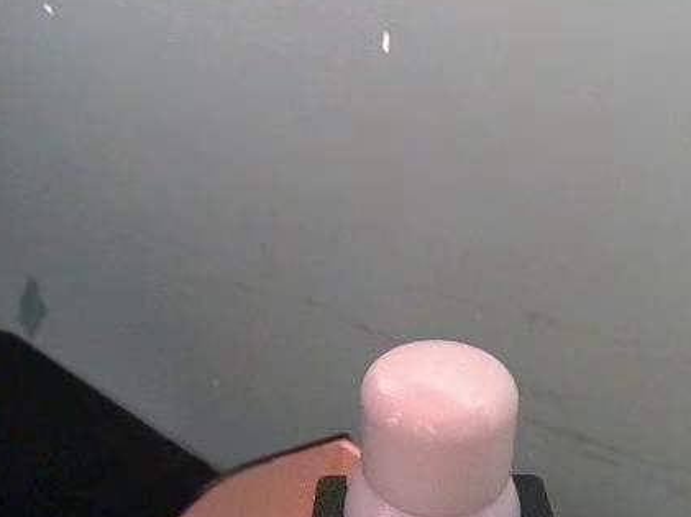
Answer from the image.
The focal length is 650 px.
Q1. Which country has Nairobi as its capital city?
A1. Nairobi is the capital city of Kenya.

Q2. In terms of distance from the camera, does point (94, 476) exceed the white cap at (437, 424)? Return a boolean.
A2. True

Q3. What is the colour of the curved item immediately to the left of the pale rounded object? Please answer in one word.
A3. Orange

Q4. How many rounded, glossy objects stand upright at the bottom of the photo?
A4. Only one

Q5. Please report the distance between the lens and point (645, 224). Give it in inches. Digits only.
A5. 12.2

Q6. Please determine how far apart the white cap at (437, 424) and point (132, 289) are. Give it in inches. Digits only.
A6. 22.2

Q7. Identify the one closer to the camera: point (680, 0) or point (132, 289).
A7. point (680, 0)

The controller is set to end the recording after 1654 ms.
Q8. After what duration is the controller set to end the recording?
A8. The controller is set to end the recording after 1654 ms.

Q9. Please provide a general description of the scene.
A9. The photo shows a plain grey surface with faint dark marks and a couple of small bright spots. A pale, glossy, rounded object stands in the lower part of the view, with an orange-pink item beside it. A large black area fills the lower left corner.

